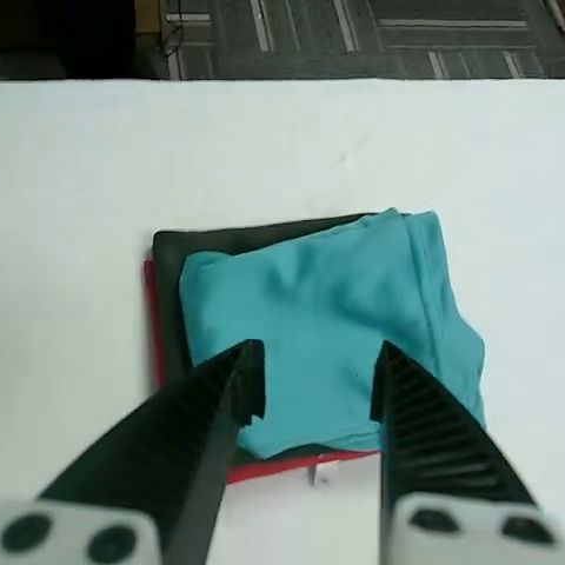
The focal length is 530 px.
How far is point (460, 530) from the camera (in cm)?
7.5
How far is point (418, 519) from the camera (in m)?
0.077
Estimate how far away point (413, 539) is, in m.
0.073
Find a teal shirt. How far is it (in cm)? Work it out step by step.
Position in the image: (318, 296)
Edge pixels: (310, 233), (359, 450)
Apparent size = √((359 − 310)² + (450 − 233)²) = 222 px
Actual size ≈ 12.4 cm
Distance = focal length × actual size / apparent size = 530 × 12.4 / 222 = 29.6 cm
